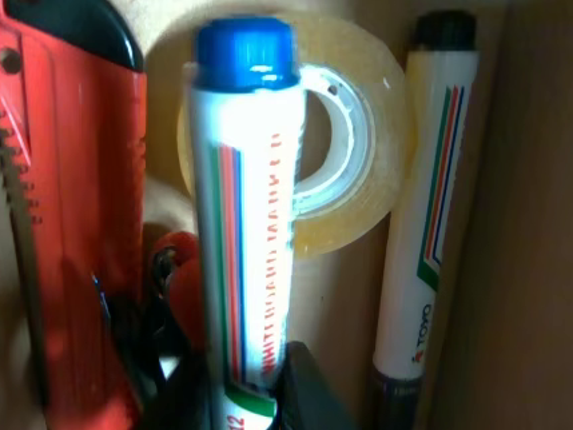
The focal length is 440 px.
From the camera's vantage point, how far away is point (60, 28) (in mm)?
80

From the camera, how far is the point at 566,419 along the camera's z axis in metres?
0.11

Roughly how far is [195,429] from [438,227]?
0.265 feet

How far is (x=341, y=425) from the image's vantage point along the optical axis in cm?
6.3

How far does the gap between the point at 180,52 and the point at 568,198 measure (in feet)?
0.31

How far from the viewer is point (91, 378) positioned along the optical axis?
0.10 meters

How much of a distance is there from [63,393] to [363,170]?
95mm

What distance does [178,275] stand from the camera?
0.319 feet

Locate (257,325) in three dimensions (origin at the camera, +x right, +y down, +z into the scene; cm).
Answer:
(-0.5, 1.9, 7.3)

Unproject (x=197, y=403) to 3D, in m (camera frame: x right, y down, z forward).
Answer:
(-0.015, 0.032, 0.072)

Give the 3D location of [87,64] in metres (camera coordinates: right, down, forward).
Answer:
(-0.040, -0.030, 0.083)

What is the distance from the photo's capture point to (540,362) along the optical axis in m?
0.12

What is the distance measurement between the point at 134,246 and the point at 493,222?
9.9cm

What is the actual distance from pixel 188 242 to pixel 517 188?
0.09 m

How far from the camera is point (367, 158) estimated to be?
0.347 ft

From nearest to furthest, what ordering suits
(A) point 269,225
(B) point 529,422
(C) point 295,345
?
(A) point 269,225, (C) point 295,345, (B) point 529,422

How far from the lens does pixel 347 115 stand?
103 millimetres

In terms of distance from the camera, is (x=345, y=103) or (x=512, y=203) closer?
(x=345, y=103)

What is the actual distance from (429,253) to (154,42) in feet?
0.29

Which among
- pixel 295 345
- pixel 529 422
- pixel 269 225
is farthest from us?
pixel 529 422

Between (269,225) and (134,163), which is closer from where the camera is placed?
(269,225)

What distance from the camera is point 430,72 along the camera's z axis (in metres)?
0.11

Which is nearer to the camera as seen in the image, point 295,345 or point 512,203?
point 295,345
